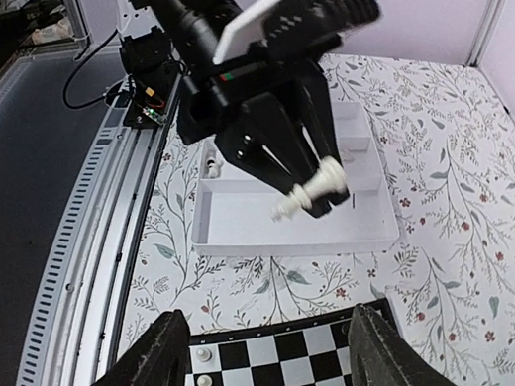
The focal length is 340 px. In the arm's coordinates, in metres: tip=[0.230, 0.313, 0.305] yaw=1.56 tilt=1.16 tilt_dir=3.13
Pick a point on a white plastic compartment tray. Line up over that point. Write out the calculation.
White plastic compartment tray: pixel (233, 225)
Where the gripper would land: (264, 378)
Offset right in the image ≈ -0.039 m
Offset up in the image ≈ 0.203 m
Image right, in the arm's axes = (cos(yaw), sin(yaw)) = (cos(1.56), sin(1.56)) = (0.011, 1.000)
Image up, in the arm's axes = (-sin(yaw), cos(yaw)) = (-1.000, 0.011)
Move = offset right × image right + offset up × image up = -0.039 × (0.011, 1.000) + 0.203 × (-1.000, 0.011) = (-0.203, -0.037) m
Target = tip + move = (0.230, 0.313) + (-0.203, -0.037) = (0.027, 0.276) m
Distance to move = √((-0.203)² + (-0.037)²) = 0.206 m
Lined up to begin with (within 0.02 m)? 0.206 ≥ 0.02, so no
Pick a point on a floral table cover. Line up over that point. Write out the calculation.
Floral table cover: pixel (476, 276)
Where the gripper would land: (264, 378)
Offset right in the image ≈ 0.298 m
Offset up in the image ≈ 0.099 m
Image right, in the arm's axes = (cos(yaw), sin(yaw)) = (cos(1.56), sin(1.56)) = (0.011, 1.000)
Image up, in the arm's axes = (-sin(yaw), cos(yaw)) = (-1.000, 0.011)
Move = offset right × image right + offset up × image up = 0.298 × (0.011, 1.000) + 0.099 × (-1.000, 0.011) = (-0.096, 0.299) m
Target = tip + move = (0.230, 0.313) + (-0.096, 0.299) = (0.134, 0.612) m
Distance to move = √((-0.096)² + 0.299²) = 0.314 m
Lined up to begin with (within 0.02 m)? 0.314 ≥ 0.02, so no
